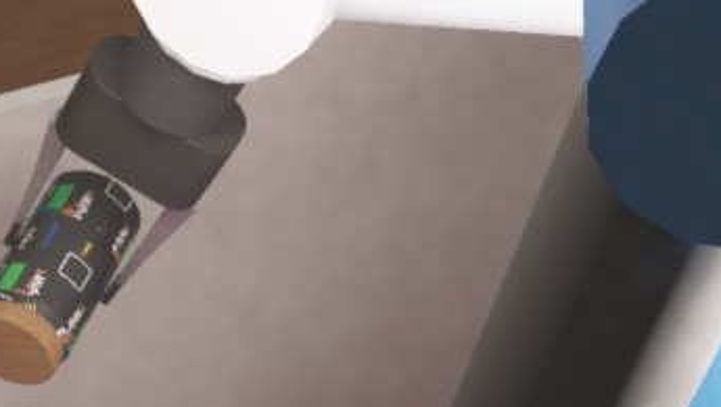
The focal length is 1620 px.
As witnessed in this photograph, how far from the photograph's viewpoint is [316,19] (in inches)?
29.60

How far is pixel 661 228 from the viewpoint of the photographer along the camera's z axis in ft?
1.348

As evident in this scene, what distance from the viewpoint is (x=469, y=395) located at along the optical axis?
0.476 m

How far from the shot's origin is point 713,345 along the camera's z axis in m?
0.446

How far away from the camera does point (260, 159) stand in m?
1.336

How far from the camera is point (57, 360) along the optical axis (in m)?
0.974

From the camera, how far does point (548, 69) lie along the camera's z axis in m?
1.527

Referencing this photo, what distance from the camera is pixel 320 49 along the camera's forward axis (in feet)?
4.300

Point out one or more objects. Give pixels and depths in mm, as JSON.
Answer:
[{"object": "jar", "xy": [53, 278], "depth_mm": 981}]
